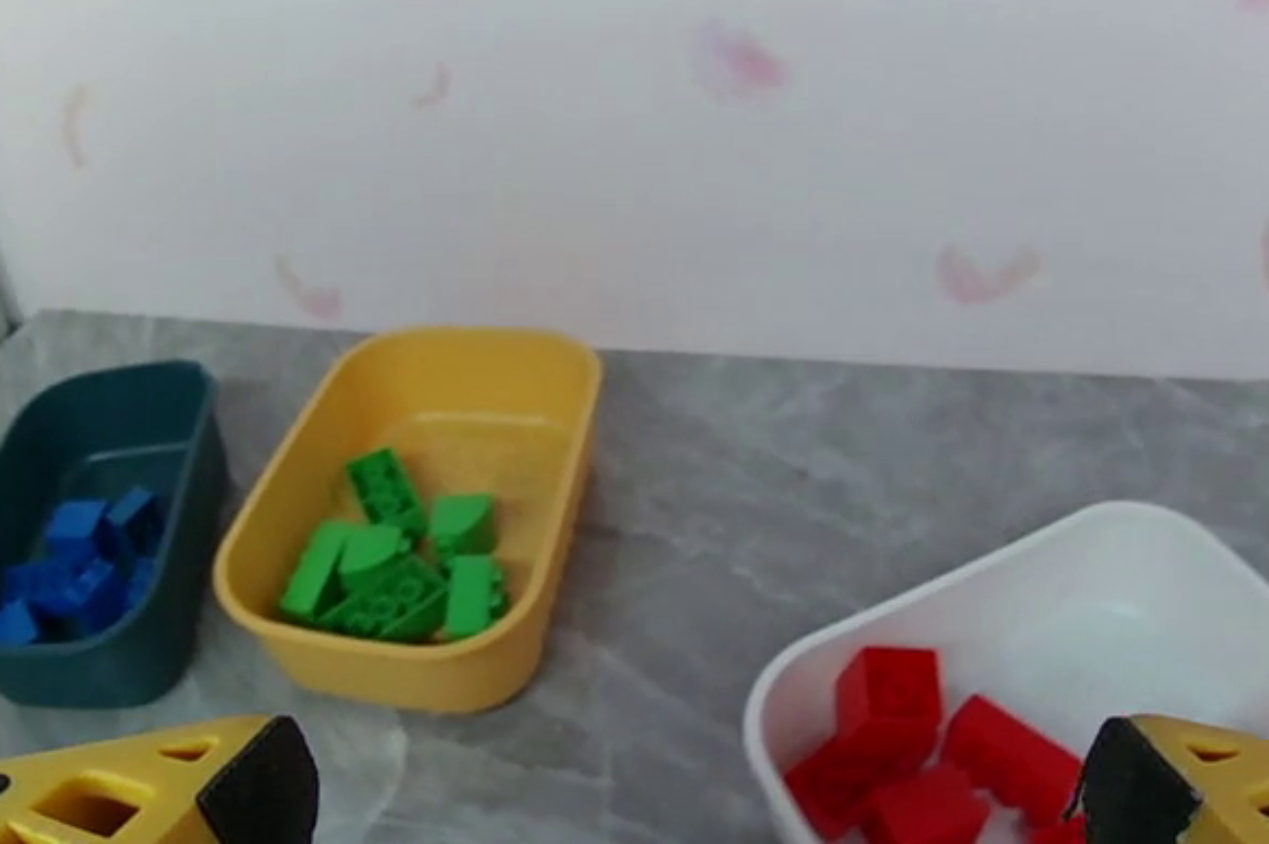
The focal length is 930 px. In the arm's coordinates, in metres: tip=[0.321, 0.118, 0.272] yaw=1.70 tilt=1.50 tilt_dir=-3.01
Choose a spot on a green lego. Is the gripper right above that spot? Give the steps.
Green lego: at (386, 494)
Going straight down, the gripper lands: below the image
Gap right in the image ≈ -0.178 m
Gap up in the image ≈ 0.316 m
Image right, in the arm's axes = (cos(yaw), sin(yaw)) = (cos(1.70), sin(1.70)) = (-0.129, 0.992)
Image up, in the arm's axes = (-sin(yaw), cos(yaw)) = (-0.992, -0.129)
Move = gap right * image right + gap up * image up = -0.178 * (-0.129, 0.992) + 0.316 * (-0.992, -0.129) = (-0.291, -0.217) m
New position = tip + move = (0.321, 0.118) + (-0.291, -0.217) = (0.030, -0.099) m
Distance to move = sqrt((-0.291)^2 + (-0.217)^2) = 0.363 m
Lined up (within 0.02 m)? 0.363 >= 0.02, so no
